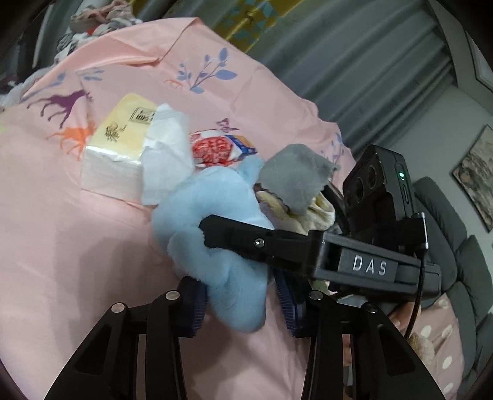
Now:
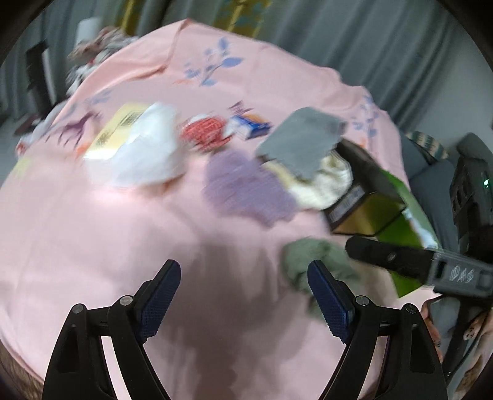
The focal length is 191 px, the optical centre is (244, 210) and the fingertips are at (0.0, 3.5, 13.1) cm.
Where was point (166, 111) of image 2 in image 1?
[183, 118]
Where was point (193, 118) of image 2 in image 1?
[204, 134]
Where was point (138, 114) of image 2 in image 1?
[150, 111]
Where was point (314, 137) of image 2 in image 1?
[306, 175]
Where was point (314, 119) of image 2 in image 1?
[307, 158]
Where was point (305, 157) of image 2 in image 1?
[297, 193]
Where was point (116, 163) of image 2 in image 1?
[142, 170]
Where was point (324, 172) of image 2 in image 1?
[313, 210]
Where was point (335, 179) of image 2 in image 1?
[322, 218]
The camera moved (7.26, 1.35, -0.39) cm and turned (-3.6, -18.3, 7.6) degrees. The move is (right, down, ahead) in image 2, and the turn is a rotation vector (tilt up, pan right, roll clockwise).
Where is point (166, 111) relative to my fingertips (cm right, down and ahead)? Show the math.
Match in image 1: (183, 118)
Lens distortion: too large to triangulate
Estimated depth ≈ 19.1 cm
Right of the camera ≈ -9.3 cm
Down from the camera ≈ -11.8 cm
Offset = (right, down, depth) - fingertips = (-9.3, -11.8, 19.1) - (0.0, 3.5, 13.1) = (-9.3, -15.3, 6.0) cm
Between the fingers? no
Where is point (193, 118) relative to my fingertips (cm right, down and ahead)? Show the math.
Match in image 1: (204, 134)
Lens distortion: significant, but it mostly cancels in the depth
Corrected for the turn = (204, 134) rotated by (3.6, 18.3, -7.6) degrees = (255, 124)
Shift in x = 255 - 193 = 62 px
Pixels from centre = 255 - 244 = 11 px
Depth = (focal length * move right - pixels from centre * move ahead) / shift = (191 * 7.26 - 11 * (-0.39)) / 62 = (1386.66 - (-4.29)) / 62 = 1390.95 / 62 = 22.4 cm
Right of the camera ≈ -6.7 cm
Down from the camera ≈ -12.0 cm
Offset = (right, down, depth) - fingertips = (-6.7, -12.0, 22.4) - (0.0, 3.5, 13.1) = (-6.7, -15.5, 9.3) cm
Between the fingers? no
